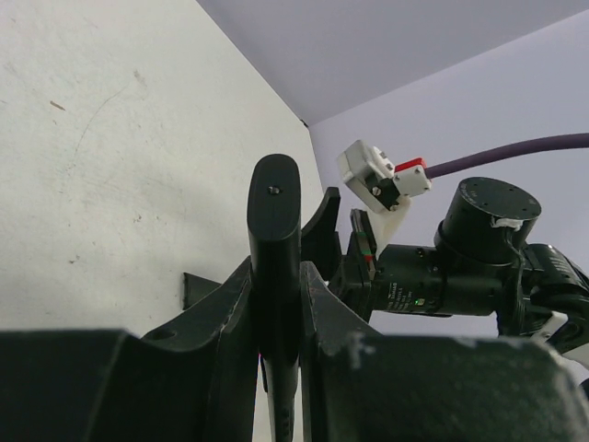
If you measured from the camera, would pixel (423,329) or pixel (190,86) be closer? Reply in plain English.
Pixel (190,86) is closer to the camera.
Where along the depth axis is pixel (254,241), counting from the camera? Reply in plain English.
I'd estimate 3.5 inches.
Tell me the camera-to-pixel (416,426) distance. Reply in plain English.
It's 1.1 inches away.
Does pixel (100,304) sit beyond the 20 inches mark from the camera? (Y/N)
N.
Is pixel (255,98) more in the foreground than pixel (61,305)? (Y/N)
N.
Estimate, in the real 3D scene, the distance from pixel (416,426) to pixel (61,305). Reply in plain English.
I'd say 11.1 inches.
